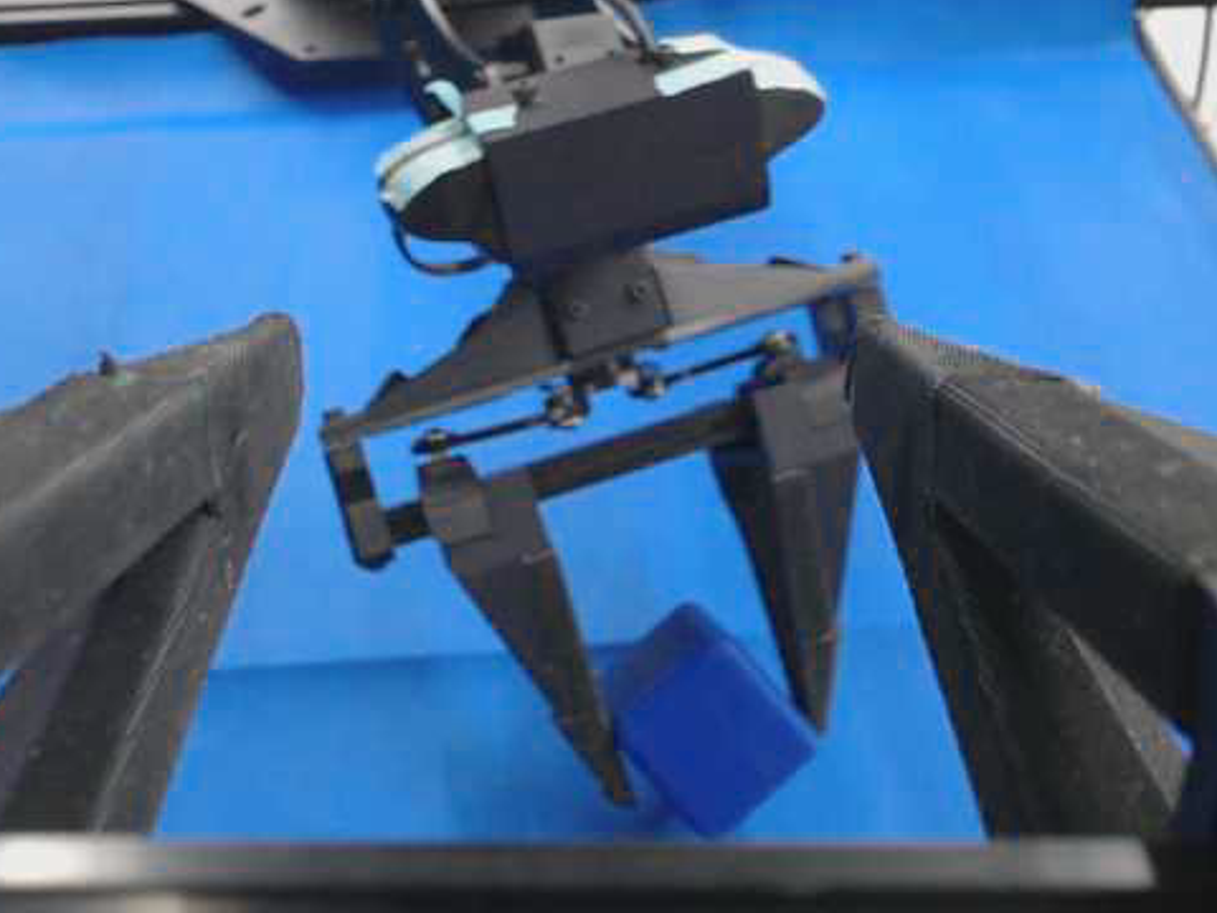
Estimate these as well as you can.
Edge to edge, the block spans 2.0 in.
